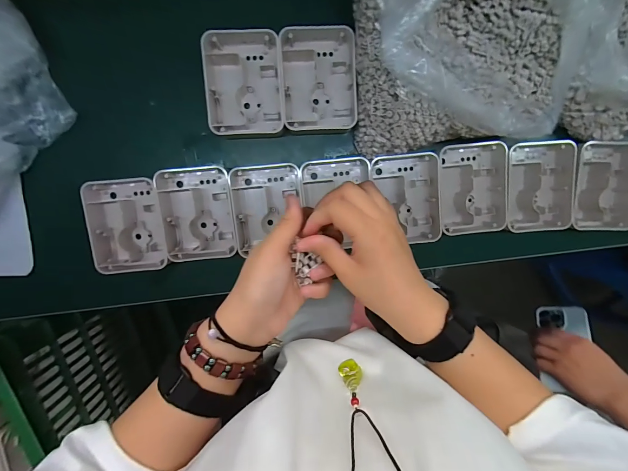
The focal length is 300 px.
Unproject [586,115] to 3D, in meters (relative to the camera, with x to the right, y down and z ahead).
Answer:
(0.380, -0.167, 0.404)

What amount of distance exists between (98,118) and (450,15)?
48.4 cm

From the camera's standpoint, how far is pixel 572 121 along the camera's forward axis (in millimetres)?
418

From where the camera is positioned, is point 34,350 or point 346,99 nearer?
point 346,99

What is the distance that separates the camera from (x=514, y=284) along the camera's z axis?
1.165m

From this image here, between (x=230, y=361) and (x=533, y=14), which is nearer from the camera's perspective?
(x=230, y=361)

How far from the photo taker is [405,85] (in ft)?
1.160

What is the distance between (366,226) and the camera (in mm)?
212

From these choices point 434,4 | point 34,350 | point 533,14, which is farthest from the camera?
point 34,350

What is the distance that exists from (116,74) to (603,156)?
0.736 meters

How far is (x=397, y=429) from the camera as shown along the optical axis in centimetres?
18.4

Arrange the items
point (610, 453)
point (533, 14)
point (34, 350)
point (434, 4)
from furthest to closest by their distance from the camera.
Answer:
point (34, 350) → point (533, 14) → point (434, 4) → point (610, 453)

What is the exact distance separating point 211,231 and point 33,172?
0.833ft

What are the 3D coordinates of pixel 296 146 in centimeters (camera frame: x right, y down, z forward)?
(-2.5, -13.1, 44.5)

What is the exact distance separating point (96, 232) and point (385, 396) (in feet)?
1.405

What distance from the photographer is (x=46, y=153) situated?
0.429 metres

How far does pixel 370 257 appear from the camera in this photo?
0.216m

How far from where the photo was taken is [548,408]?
0.750 feet

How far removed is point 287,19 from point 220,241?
46.0 centimetres

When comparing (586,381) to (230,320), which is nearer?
(230,320)

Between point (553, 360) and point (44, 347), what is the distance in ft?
2.667

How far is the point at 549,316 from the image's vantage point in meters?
0.535

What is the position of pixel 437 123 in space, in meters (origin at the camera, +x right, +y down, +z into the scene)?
(0.162, -0.146, 0.385)
